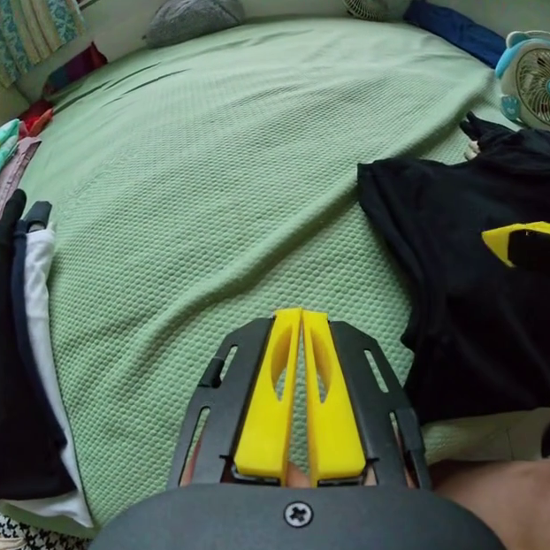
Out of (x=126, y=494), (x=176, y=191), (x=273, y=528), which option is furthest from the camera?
(x=176, y=191)

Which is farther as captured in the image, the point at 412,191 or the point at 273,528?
the point at 412,191

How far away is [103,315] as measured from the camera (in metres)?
0.240

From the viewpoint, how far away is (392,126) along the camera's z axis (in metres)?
0.327

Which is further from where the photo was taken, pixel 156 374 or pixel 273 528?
pixel 156 374

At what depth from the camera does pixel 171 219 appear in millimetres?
278

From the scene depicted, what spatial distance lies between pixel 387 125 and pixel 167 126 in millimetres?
346

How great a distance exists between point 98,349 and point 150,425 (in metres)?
0.102

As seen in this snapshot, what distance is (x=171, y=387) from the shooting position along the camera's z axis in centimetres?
21.1

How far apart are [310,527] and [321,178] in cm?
30.6

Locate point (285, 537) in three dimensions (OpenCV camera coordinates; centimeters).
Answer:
(0.0, 5.4, 3.2)

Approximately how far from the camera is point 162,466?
0.185m

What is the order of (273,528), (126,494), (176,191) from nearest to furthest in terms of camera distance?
(273,528) → (126,494) → (176,191)

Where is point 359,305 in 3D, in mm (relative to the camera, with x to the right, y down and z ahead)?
(78, 27, 221)

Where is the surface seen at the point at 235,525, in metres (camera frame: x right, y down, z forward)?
(-0.011, 0.053, 0.035)

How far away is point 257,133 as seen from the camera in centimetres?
33.1

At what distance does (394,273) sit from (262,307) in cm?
13.4

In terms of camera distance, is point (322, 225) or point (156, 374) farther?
point (322, 225)

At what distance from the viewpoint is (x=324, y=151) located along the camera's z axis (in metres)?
0.308

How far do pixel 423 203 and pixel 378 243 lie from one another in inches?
2.60

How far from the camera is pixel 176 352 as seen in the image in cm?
22.3

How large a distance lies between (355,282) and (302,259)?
0.056 metres

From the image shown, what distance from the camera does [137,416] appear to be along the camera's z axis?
0.203 m
